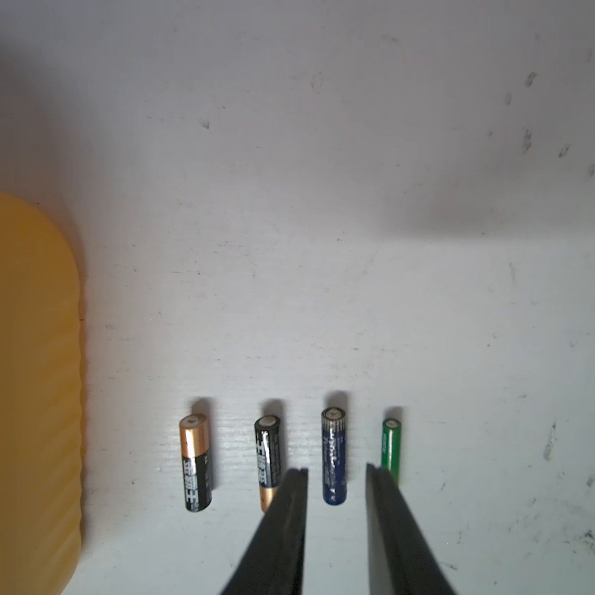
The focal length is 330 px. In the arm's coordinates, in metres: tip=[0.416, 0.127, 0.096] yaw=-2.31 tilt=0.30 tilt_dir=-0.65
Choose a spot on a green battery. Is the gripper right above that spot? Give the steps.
Green battery: at (390, 426)
Going straight down, the gripper lands at: (338, 369)
Offset right in the image ≈ 0.028 m
Offset up in the image ≈ -0.026 m
Image right, in the arm's axes = (cos(yaw), sin(yaw)) = (cos(-2.31), sin(-2.31)) = (-0.674, -0.739)
Image up, in the arm's axes = (-sin(yaw), cos(yaw)) = (0.739, -0.674)
Move = offset right × image right + offset up × image up = 0.028 × (-0.674, -0.739) + (-0.026) × (0.739, -0.674) = (-0.038, -0.003) m
New position = tip + move = (0.416, 0.127) + (-0.038, -0.003) = (0.378, 0.124) m
Distance to move = √((-0.038)² + (-0.003)²) = 0.038 m
Lined up (within 0.02 m)? 0.038 ≥ 0.02, so no
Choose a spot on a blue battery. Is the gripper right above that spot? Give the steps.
Blue battery: at (334, 416)
Going straight down, the gripper lands at: (338, 369)
Offset right in the image ≈ -0.002 m
Offset up in the image ≈ -0.020 m
Image right, in the arm's axes = (cos(yaw), sin(yaw)) = (cos(-2.31), sin(-2.31)) = (-0.674, -0.739)
Image up, in the arm's axes = (-sin(yaw), cos(yaw)) = (0.739, -0.674)
Move = offset right × image right + offset up × image up = -0.002 × (-0.674, -0.739) + (-0.020) × (0.739, -0.674) = (-0.013, 0.015) m
New position = tip + move = (0.416, 0.127) + (-0.013, 0.015) = (0.403, 0.142) m
Distance to move = √((-0.013)² + 0.015²) = 0.01985 m
Lined up (within 0.02 m)? 0.01985 < 0.02, so yes
